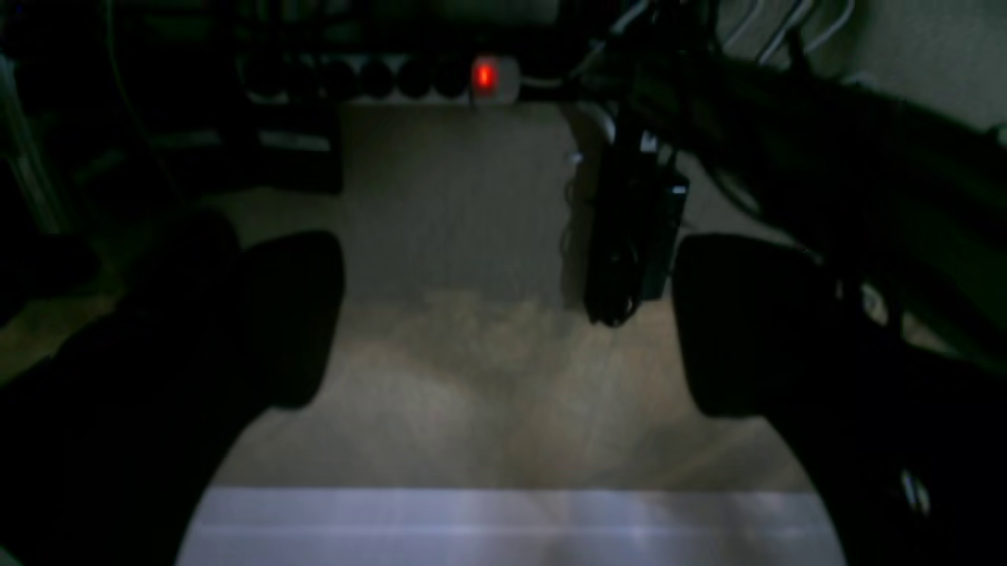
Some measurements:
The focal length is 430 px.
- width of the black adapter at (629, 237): 7.9 cm
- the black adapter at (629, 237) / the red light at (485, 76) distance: 29.0 cm
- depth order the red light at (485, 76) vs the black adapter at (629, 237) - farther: the black adapter
